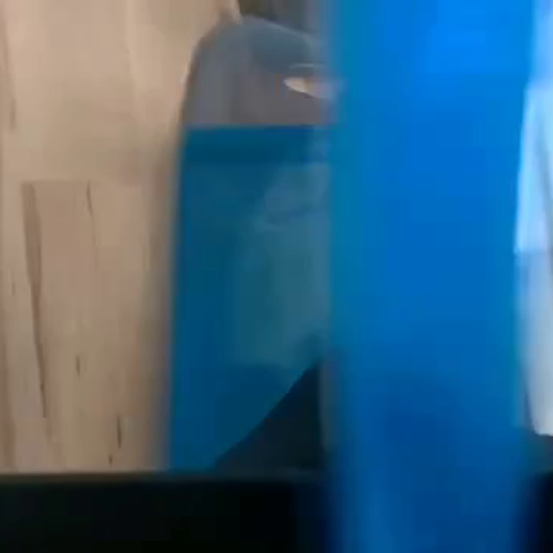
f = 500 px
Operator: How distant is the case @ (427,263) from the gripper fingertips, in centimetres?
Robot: 4.8
